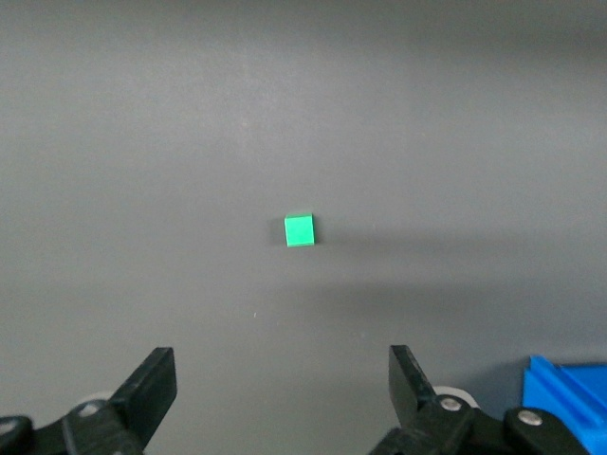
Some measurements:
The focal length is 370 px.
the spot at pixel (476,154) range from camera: 475 millimetres
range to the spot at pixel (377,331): 525 millimetres
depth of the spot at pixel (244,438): 565 millimetres
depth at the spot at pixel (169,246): 509 millimetres
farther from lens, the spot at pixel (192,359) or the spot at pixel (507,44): the spot at pixel (192,359)
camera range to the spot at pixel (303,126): 474 millimetres
